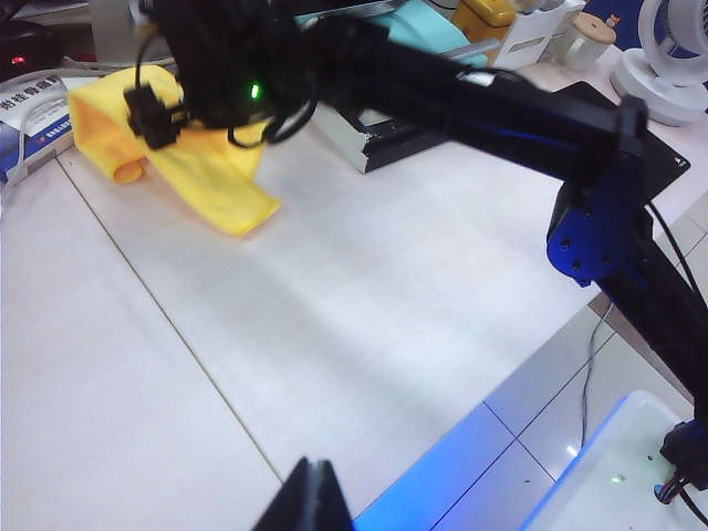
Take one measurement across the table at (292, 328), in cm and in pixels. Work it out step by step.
True size ~ 58.8 cm
Edges: (9, 332), (561, 326)
Size in pixels = sqrt((561 - 9)**2 + (332 - 326)**2) = 552 px
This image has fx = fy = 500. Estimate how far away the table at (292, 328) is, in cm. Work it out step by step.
Distance from the camera = focal length * true size / size in pixels = 500 * 58.8 / 552 = 53.3 cm
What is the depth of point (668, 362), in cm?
43.1
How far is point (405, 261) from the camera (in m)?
0.621
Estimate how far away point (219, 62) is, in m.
0.401
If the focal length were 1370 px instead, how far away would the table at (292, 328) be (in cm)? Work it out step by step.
Distance from the camera = focal length * true size / size in pixels = 1370 * 58.8 / 552 = 145.9 cm
